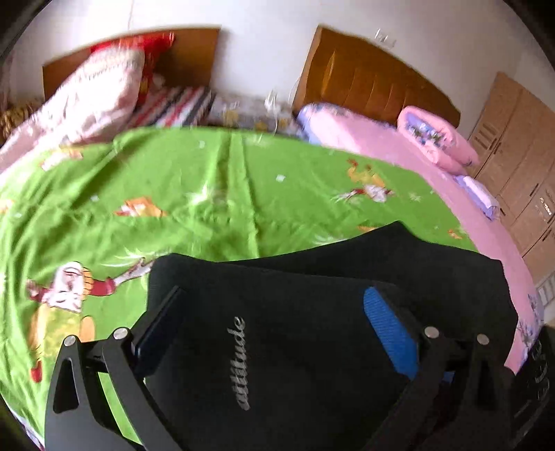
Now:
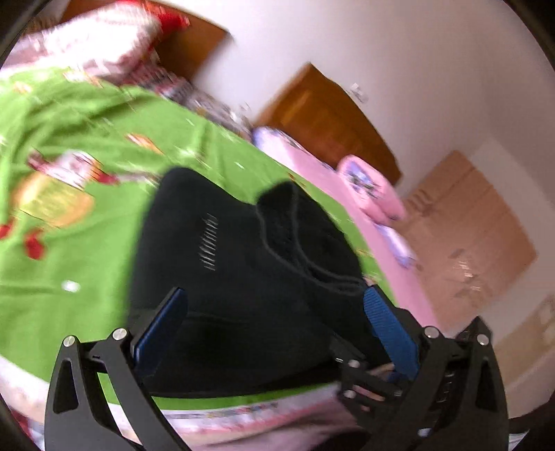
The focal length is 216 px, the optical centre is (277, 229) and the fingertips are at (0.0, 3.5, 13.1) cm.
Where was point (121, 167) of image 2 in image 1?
[112, 264]
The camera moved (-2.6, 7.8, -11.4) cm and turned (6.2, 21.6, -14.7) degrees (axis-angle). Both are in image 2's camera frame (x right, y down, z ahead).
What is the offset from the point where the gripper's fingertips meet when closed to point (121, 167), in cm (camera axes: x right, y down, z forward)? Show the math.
In image 1: (112, 264)
Lens distortion: large, but it has little effect on this depth
Without the rotation = (112, 264) rotated by (-6.2, -21.6, 14.7) degrees = (-98, 232)
Disparity in x = -98 − 121 = -219 px
Pixels from centre = -98 − 277 = -375 px
Depth = (focal length × move right − pixels from centre × move ahead) / disparity = (216 × (-2.6) − (-375) × (-11.4)) / (-219) = (-561.6 − 4275) / (-219) = -4836.6 / (-219) = 22.1 cm
Right of the camera ≈ -20.5 cm
Down from the camera ≈ -8.2 cm
From the fingertips = (right, down, depth) − fingertips = (-20.5, -8.2, 22.1) − (0.0, 3.5, 13.1) = (-20.5, -11.7, 9.0) cm
Would the fingertips close on that exact spot? no
